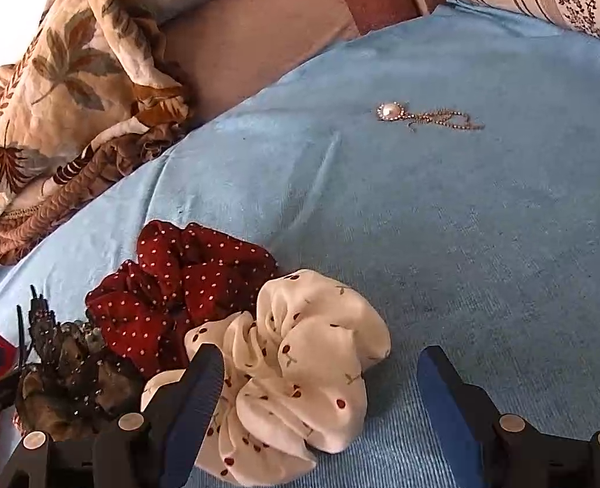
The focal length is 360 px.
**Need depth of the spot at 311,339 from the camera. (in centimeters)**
Maybe 11.7 cm.

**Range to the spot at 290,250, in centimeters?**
The spot at 290,250 sits about 20.1 cm away.

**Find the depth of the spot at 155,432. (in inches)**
The depth is 2.7 in.

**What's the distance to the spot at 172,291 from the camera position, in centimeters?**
15.6 cm from the camera.

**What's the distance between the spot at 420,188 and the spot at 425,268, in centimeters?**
About 5.5 cm, straight-line.

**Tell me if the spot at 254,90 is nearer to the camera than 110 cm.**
Yes

